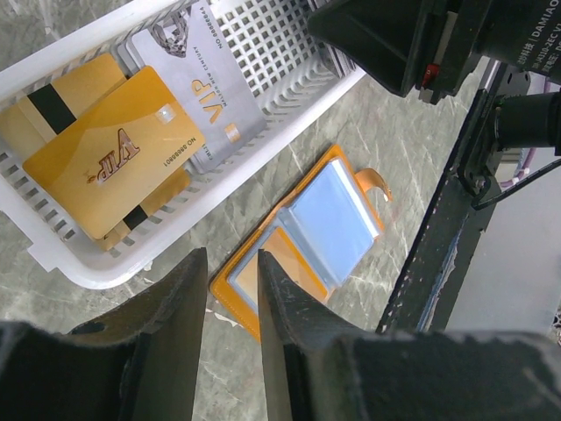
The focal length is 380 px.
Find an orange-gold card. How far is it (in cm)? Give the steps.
Pixel: (102, 166)
Edge pixels: (59, 203), (174, 98)
Apparent span = √((174 - 59)² + (203 - 98)²) = 156 px
Actual span ≈ 8.5 cm
Depth = focal length · actual span / apparent span = 380 · 8.5 / 156 = 20.7 cm
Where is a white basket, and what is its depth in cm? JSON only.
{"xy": [295, 88], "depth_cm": 28.7}
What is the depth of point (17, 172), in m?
0.193
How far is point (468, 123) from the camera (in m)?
0.447
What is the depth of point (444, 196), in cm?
43.2
